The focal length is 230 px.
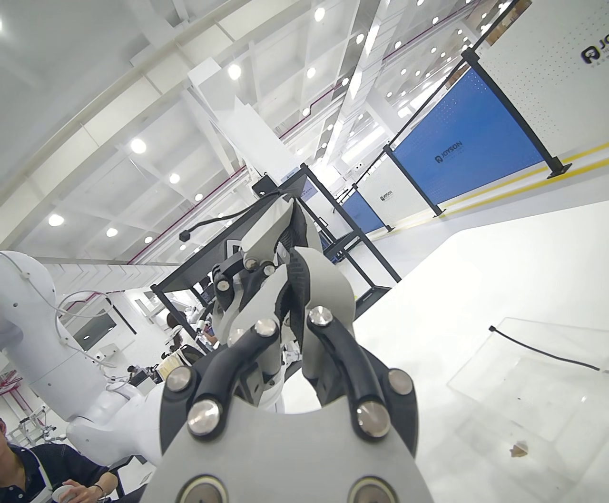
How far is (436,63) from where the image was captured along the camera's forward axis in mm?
4697

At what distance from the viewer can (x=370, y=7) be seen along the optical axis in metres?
3.14

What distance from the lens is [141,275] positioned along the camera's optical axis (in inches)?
175.51

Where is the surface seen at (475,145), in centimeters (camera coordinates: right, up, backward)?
(173.7, 100.1, -210.6)

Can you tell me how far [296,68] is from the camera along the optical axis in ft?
11.17

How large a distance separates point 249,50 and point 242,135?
3.877 ft

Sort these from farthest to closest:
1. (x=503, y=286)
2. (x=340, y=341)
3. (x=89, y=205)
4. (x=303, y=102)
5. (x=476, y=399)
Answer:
(x=303, y=102) > (x=89, y=205) > (x=503, y=286) > (x=476, y=399) > (x=340, y=341)

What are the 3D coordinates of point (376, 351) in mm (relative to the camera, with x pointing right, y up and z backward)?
(135, -175, -385)

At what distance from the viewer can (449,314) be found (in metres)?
0.33

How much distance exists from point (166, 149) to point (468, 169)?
3.88m

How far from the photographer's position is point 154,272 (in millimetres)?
4725

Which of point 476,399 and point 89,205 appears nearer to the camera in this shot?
point 476,399

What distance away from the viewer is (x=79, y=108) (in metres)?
2.20

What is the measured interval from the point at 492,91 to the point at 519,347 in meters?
2.44

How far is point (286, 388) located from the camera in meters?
0.50

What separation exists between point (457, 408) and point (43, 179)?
3340mm

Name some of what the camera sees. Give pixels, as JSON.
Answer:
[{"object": "black zip tie", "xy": [211, 221]}]

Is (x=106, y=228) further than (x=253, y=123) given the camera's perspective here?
Yes
